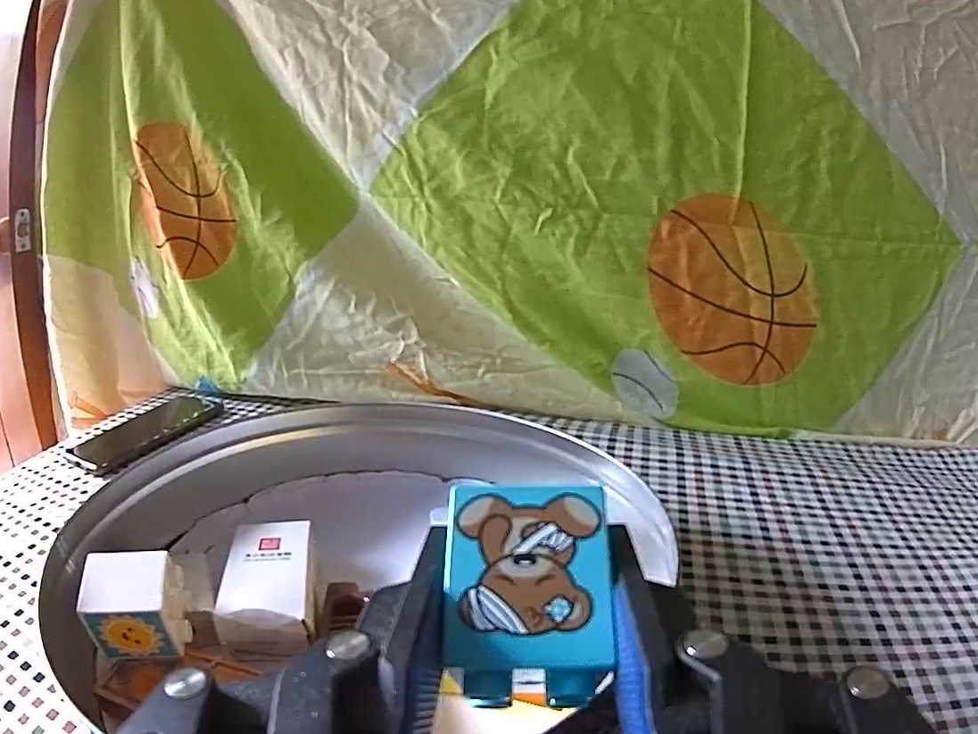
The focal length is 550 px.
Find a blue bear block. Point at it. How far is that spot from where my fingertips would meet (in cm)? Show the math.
Where the fingertips would meet: at (525, 546), depth ≈ 13.1 cm
Blue bear block: at (529, 557), depth ≈ 10.0 cm
Ahead = object depth − fingertip depth = 10.0 − 13.1 = -3.1 cm
Right of the fingertips ≈ 0.1 cm
Down from the fingertips ≈ -0.6 cm
Total distance = √(ahead² + right² + down²) = √((-3.1)² + 0.1² + (-0.6)²) = 3.2 cm
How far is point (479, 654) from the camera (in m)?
0.089
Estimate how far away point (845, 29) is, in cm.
31.8
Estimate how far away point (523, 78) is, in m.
0.368
